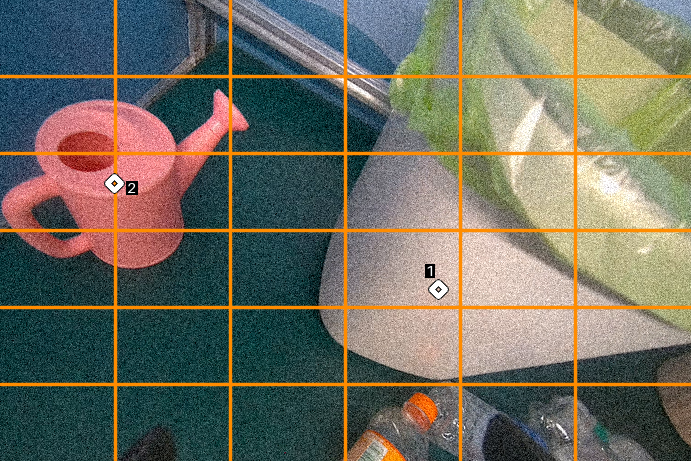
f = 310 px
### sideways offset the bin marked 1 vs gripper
Centering the tool tip on the bin marked 1 calls for a sideways translation of 76 mm to the right.

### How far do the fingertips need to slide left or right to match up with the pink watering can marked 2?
The arm's lateral step to align the jaws with the pink watering can marked 2 is 156 mm to the left.

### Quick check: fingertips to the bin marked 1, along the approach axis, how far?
To be level with the bin marked 1, the gripper must still advance 106 mm.

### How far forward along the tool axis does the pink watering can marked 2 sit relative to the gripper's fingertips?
Depth-wise, along the approach, the pink watering can marked 2 lies in front of the fingers by 173 mm.

